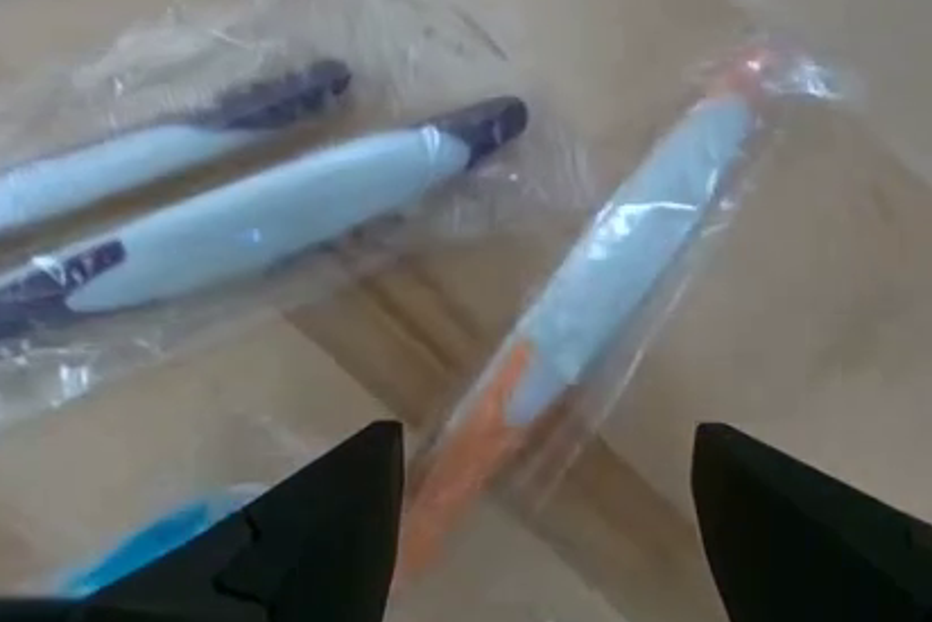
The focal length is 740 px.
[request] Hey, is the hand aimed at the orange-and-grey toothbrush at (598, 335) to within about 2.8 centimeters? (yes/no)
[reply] Yes
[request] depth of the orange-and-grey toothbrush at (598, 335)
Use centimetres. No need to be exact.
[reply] About 12 centimeters
